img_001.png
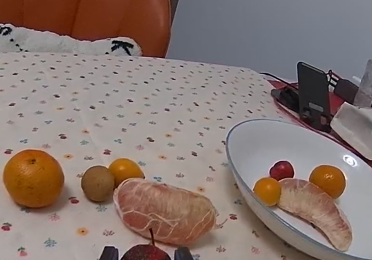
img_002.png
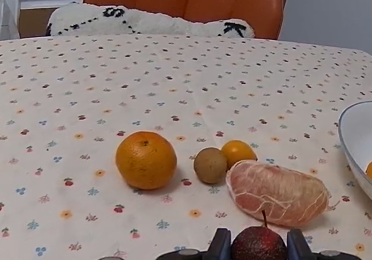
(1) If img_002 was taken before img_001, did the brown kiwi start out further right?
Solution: Yes.
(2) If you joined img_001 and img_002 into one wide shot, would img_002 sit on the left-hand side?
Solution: Yes.
